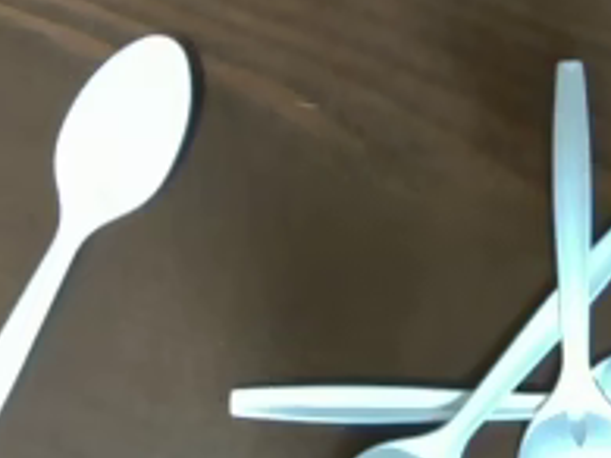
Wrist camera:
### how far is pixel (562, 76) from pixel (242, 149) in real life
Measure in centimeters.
11.0 centimeters

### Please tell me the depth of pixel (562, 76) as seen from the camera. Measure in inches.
13.7 inches

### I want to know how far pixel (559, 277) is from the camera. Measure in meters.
0.324 meters

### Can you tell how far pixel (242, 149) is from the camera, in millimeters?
341 millimeters

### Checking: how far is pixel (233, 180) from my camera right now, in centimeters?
33.8 centimeters

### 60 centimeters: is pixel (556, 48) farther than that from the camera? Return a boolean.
false

